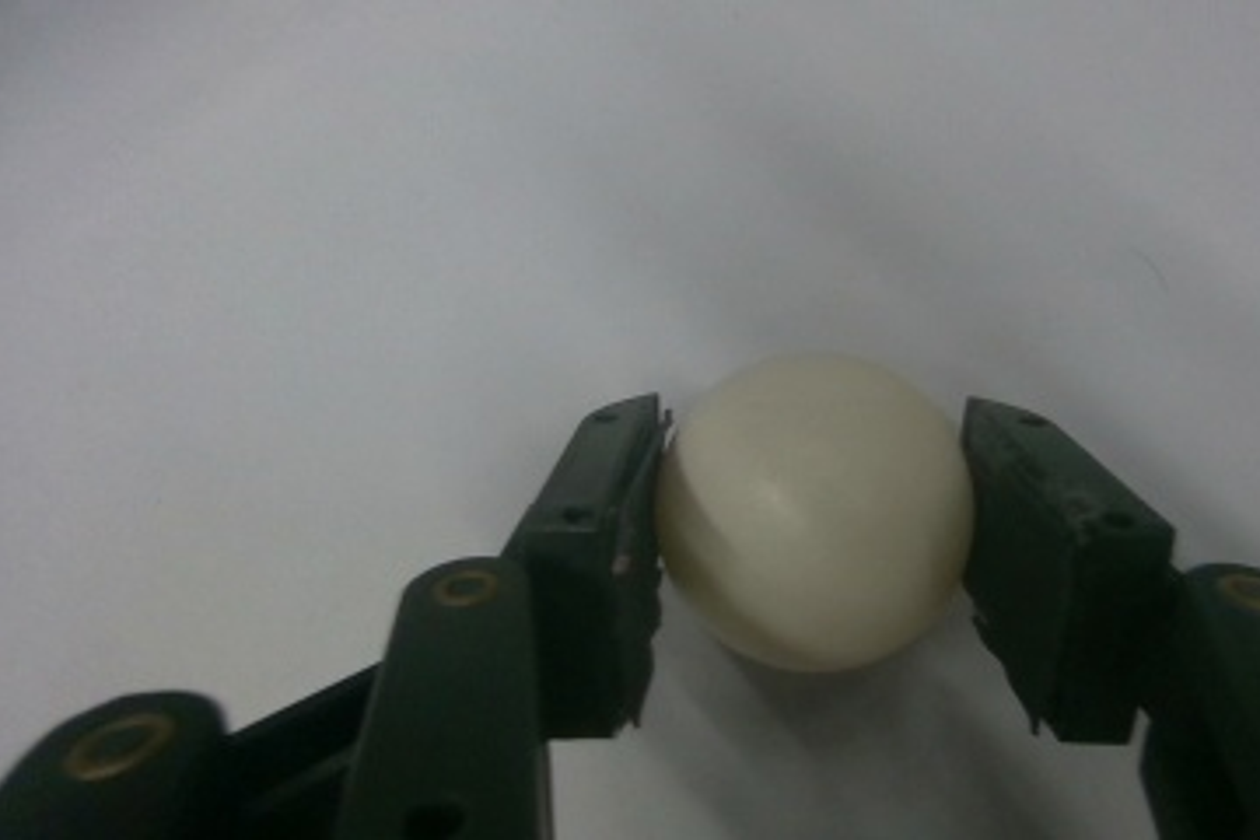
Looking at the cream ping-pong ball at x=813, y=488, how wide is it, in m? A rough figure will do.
0.03 m.
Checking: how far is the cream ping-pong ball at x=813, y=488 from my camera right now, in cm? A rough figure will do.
8 cm.
